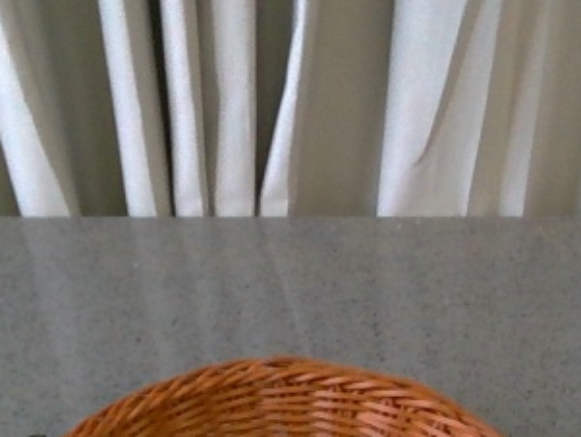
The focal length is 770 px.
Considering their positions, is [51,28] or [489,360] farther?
[51,28]

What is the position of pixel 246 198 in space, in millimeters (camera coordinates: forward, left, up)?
(648, 37, 16)

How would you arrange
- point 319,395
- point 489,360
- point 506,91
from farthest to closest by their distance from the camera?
point 506,91 → point 489,360 → point 319,395

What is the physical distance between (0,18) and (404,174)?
1.070 feet

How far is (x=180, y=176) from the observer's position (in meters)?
0.642

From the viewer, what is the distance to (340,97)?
0.610 meters

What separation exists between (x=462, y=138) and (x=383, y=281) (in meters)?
0.130

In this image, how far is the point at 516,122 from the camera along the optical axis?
23.72 inches

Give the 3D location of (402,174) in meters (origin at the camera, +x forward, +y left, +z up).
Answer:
(0.621, -0.090, 0.034)

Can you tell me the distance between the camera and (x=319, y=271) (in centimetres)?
57.8

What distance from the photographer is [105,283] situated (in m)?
0.575

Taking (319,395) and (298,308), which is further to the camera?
(298,308)

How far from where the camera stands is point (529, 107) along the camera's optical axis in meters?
0.593

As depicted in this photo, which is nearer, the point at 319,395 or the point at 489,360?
the point at 319,395

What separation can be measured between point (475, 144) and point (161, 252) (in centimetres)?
26.0

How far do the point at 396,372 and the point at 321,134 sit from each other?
0.226m

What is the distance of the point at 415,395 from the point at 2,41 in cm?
42.3

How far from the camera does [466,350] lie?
487 millimetres

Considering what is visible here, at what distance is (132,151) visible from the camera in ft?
2.083

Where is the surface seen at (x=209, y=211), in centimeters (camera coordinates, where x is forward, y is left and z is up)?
(66.5, 6.9, 0.5)

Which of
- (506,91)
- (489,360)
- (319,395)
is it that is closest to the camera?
(319,395)

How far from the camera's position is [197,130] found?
24.29 inches

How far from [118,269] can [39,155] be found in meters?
0.129
